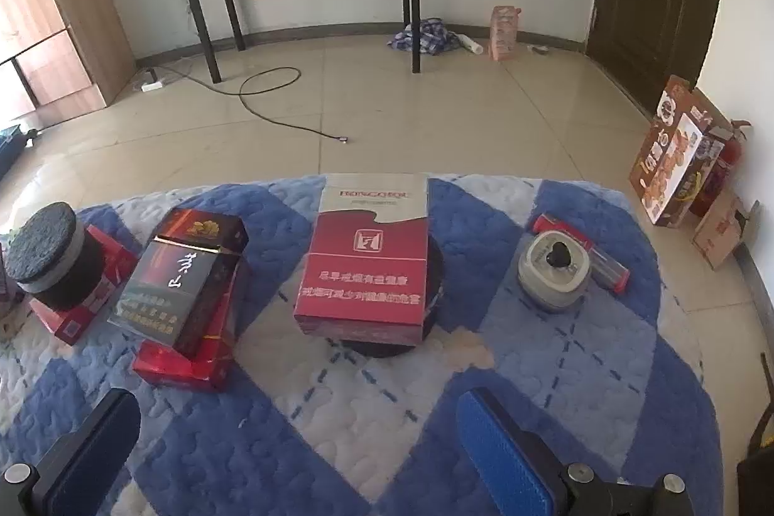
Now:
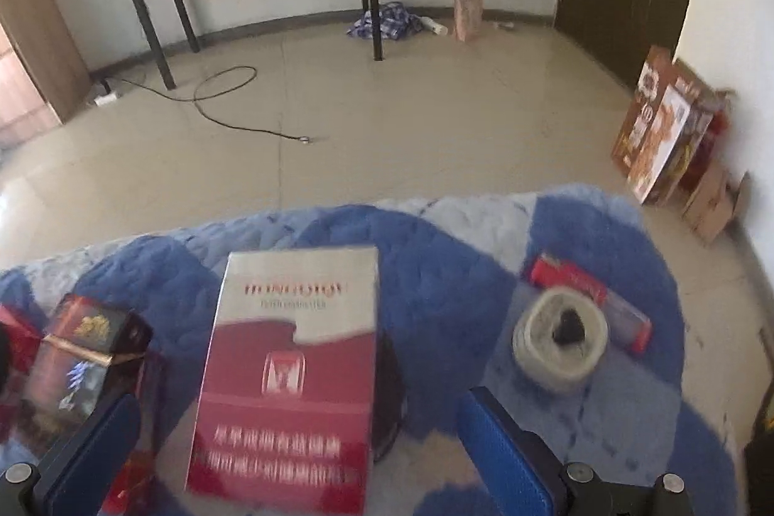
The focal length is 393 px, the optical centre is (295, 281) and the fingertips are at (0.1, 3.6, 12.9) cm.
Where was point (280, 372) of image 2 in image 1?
[366, 239]
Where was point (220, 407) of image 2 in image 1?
[325, 258]
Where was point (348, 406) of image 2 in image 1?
[413, 257]
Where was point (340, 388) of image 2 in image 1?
[406, 248]
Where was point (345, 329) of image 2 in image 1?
[409, 216]
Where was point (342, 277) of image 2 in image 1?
[407, 188]
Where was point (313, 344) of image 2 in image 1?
[388, 224]
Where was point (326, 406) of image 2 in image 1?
[397, 258]
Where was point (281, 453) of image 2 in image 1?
[367, 284]
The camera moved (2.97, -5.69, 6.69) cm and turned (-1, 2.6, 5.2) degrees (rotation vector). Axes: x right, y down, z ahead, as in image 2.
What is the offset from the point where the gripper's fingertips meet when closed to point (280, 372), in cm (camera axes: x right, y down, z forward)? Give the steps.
Match in image 1: (366, 239)
Lens distortion: small
Corrected for the turn = (366, 239) rotated by (1, -2.6, -5.2) degrees = (344, 227)
Disparity in y = 227 - 372 = -145 px
Pixels from centre = 227 - 281 = -54 px
Depth = (focal length * move down - pixels from centre * move ahead) / disparity = (393 * (-5.69) - (-54) * 6.69) / (-145) = (-2236.17 - (-361.26)) / (-145) = -1874.91 / (-145) = 12.9 cm
Right of the camera = (x - centre x) * depth / focal length = (280 - 295) * 12.9 / 393 = -0.5 cm
Down from the camera = (y - centre y) * depth / focal length = (372 - 281) * 12.9 / 393 = 3.0 cm
From the fingertips = (right, down, depth) - fingertips = (-0.5, 3.0, 12.9) - (0.1, 3.6, 12.9) = (-0.6, -0.6, 0.0) cm
Would the fingertips close on that exact spot? yes
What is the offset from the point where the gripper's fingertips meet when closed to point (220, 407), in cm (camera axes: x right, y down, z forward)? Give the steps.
Match in image 1: (325, 258)
Lens distortion: small
Corrected for the turn = (325, 258) rotated by (1, -2.6, -5.2) degrees = (305, 249)
Disparity in y = 249 - 407 = -158 px
Pixels from centre = 249 - 281 = -32 px
Depth = (focal length * move down - pixels from centre * move ahead) / disparity = (393 * (-5.69) - (-32) * 6.69) / (-158) = (-2236.17 - (-214.08)) / (-158) = -2022.09 / (-158) = 12.8 cm
Right of the camera: about -2.5 cm
Down from the camera: about 4.3 cm
From the fingertips = (right, down, depth) - fingertips = (-2.5, 4.3, 12.8) - (0.1, 3.6, 12.9) = (-2.6, 0.7, -0.1) cm
Would the fingertips close on that exact spot? maybe
